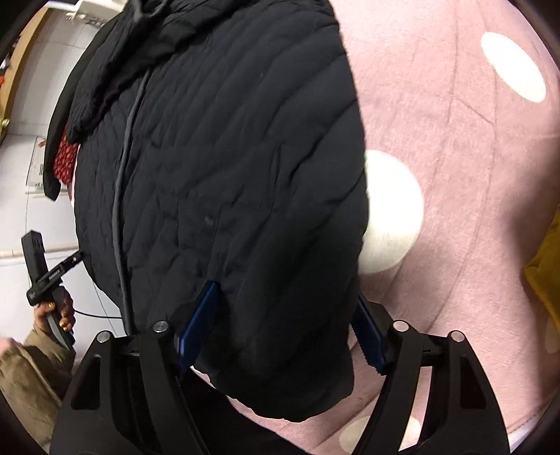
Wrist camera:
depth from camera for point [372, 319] approx. 80mm
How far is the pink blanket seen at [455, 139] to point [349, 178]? approx. 65mm
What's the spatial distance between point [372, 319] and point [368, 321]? approx. 2mm
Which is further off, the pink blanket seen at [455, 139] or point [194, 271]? point [194, 271]
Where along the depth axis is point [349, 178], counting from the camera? approx. 97mm
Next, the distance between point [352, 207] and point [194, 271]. approx. 117mm
